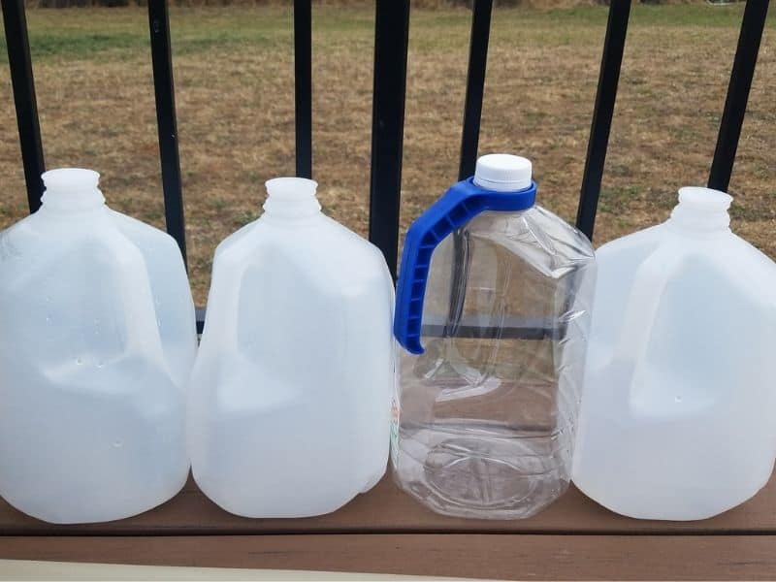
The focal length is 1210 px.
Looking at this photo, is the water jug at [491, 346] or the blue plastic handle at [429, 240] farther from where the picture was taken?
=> The water jug
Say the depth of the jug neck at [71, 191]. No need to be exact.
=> 35 inches
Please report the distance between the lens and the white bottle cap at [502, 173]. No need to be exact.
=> 34 inches
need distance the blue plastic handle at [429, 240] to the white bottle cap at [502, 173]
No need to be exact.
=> 3 inches
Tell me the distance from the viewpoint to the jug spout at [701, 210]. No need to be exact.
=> 35 inches
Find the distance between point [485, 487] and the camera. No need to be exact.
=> 38 inches
